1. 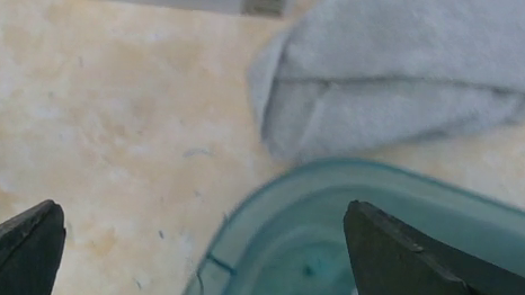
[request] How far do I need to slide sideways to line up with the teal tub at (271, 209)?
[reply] right by 3.0 centimeters
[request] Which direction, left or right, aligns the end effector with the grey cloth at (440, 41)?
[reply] right
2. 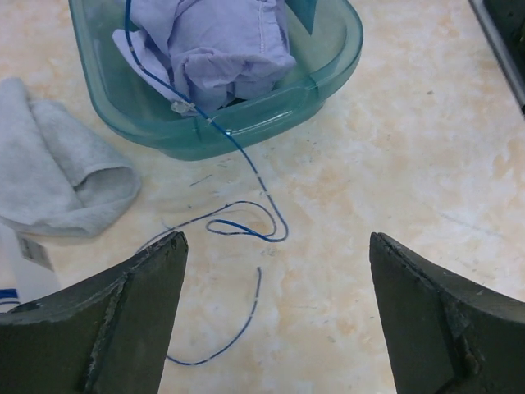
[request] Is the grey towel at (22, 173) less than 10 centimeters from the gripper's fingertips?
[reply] no
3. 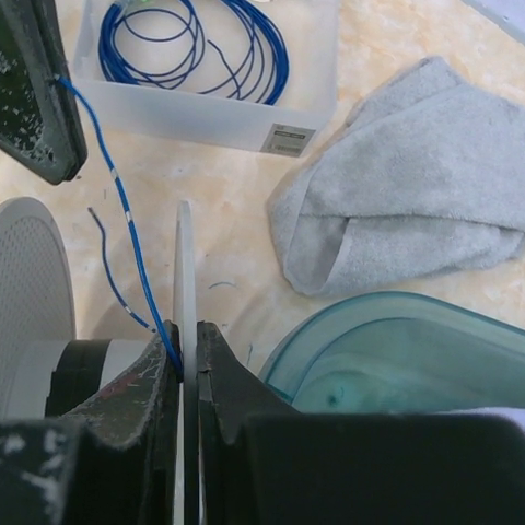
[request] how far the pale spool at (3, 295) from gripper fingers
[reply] 6.4 centimeters
